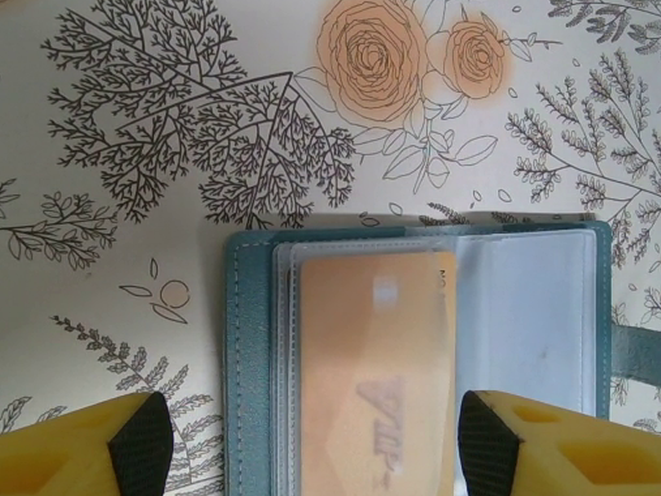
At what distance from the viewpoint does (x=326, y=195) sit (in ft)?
0.49

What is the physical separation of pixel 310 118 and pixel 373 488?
0.11m

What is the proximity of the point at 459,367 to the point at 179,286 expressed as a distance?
92 millimetres

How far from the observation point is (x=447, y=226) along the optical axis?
6.62 inches

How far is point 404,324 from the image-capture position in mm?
150

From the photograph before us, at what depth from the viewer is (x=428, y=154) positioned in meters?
0.17

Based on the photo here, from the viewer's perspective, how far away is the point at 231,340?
0.13 metres

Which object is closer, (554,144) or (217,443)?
(217,443)

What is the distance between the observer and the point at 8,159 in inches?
4.25

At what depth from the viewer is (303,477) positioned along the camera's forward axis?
5.40 inches

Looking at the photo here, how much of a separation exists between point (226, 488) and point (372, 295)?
0.06 metres

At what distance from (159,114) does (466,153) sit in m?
0.10

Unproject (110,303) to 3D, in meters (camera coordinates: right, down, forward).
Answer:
(-0.053, 0.013, 0.121)

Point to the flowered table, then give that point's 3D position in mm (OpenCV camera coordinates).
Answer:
(144, 46), at (-46, -50, 120)

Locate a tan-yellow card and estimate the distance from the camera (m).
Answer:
(378, 385), 0.146 m

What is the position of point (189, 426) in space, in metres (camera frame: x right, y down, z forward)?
(-0.037, 0.047, 0.133)

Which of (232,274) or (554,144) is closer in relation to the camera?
(232,274)

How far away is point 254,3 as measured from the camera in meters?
0.13

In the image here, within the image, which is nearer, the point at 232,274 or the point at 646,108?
the point at 232,274

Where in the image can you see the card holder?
(249, 359)
